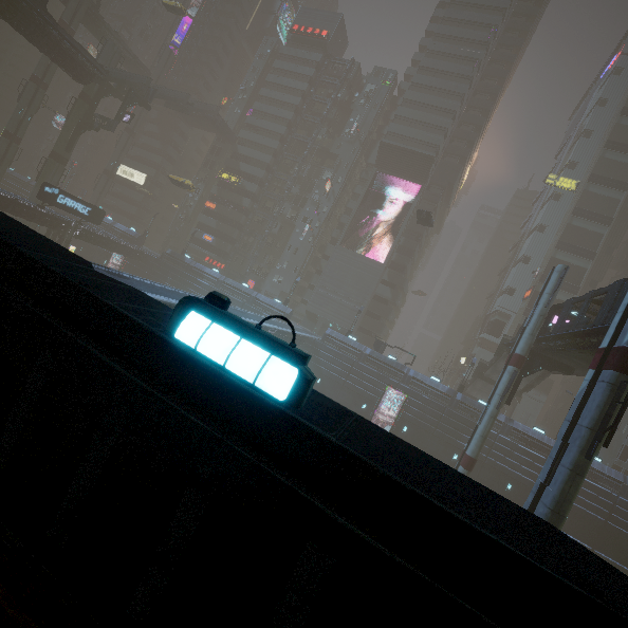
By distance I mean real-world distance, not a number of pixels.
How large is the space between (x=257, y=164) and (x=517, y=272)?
165 ft

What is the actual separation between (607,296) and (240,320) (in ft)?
81.0

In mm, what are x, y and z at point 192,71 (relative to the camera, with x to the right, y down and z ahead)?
(-26009, -52023, 71911)

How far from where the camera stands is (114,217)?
7258cm

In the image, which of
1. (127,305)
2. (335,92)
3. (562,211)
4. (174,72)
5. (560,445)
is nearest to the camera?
(127,305)

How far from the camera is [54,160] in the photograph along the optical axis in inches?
1799

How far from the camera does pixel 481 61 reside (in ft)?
175

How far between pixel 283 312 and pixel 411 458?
45145 mm

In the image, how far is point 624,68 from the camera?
5783cm

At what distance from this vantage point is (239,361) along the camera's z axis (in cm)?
257

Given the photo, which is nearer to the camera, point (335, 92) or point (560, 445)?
point (560, 445)

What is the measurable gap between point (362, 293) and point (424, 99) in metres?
32.6

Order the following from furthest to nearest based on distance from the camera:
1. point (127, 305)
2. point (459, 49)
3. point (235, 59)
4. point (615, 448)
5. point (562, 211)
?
point (235, 59) → point (562, 211) → point (459, 49) → point (615, 448) → point (127, 305)

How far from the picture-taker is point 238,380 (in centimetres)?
262

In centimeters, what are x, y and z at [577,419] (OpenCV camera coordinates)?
(1126, 450, 1457)

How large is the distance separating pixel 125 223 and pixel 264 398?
8213 centimetres

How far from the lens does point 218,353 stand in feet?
8.59

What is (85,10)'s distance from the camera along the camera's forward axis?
165 feet

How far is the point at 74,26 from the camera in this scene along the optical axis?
49894 millimetres

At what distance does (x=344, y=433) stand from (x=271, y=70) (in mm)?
83099

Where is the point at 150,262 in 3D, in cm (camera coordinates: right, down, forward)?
(-2633, -824, 5421)

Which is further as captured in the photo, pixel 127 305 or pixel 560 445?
pixel 560 445

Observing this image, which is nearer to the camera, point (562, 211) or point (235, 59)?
point (562, 211)
